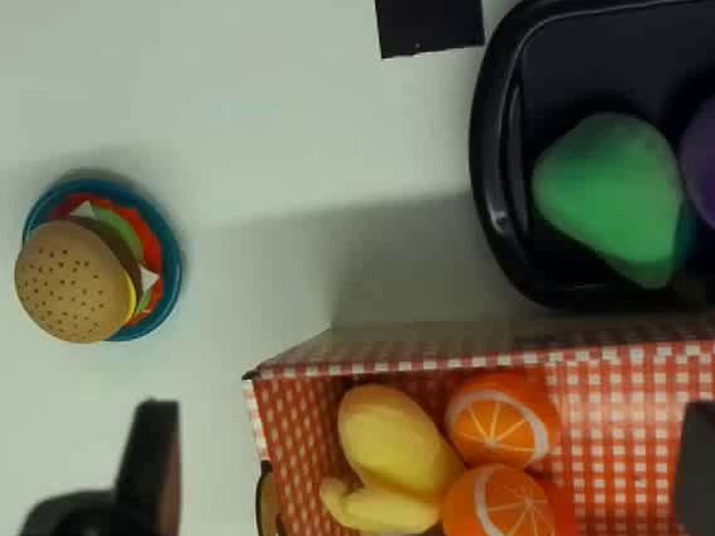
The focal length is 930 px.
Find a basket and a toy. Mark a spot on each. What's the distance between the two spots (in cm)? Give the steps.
Basket: at (699, 347), depth ≈ 38.2 cm
Toy: at (502, 420), depth ≈ 47.3 cm
Difference in the image plane ≈ 6.9 cm
Depth difference = 47.3 - 38.2 = 9.1 cm
Total distance = √(difference in the image plane² + depth difference²) = √(6.9² + 9.1²) = 11.4 cm
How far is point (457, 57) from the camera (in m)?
0.460
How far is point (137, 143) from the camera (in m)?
0.518
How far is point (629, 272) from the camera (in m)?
0.426
